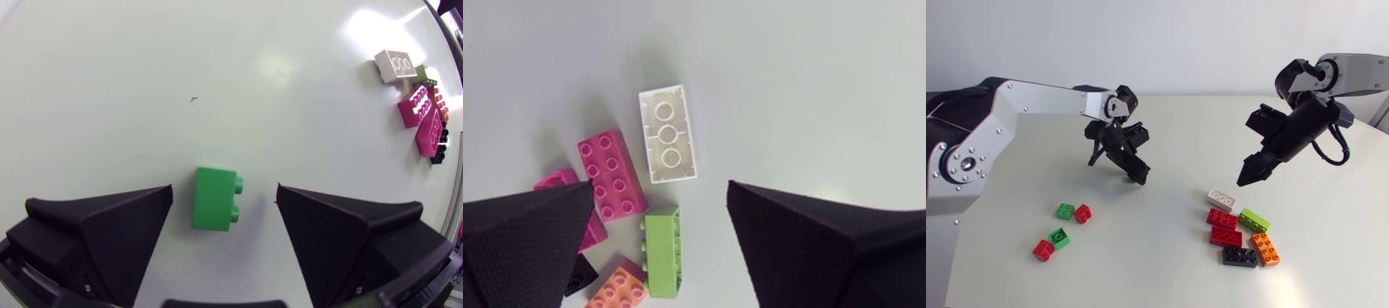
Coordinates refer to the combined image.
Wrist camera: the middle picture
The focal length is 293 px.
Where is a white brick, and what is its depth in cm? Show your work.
Pixel: (668, 132)
Endpoints: (660, 88), (674, 181)
Size in pixels = √((674 - 660)² + (181 - 88)²) = 94 px
True size ≈ 6.4 cm
Depth = focal length × true size / size in pixels = 293 × 6.4 / 94 = 19.9 cm
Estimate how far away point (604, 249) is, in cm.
21.6
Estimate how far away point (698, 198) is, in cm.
20.8
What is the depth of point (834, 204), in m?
0.072
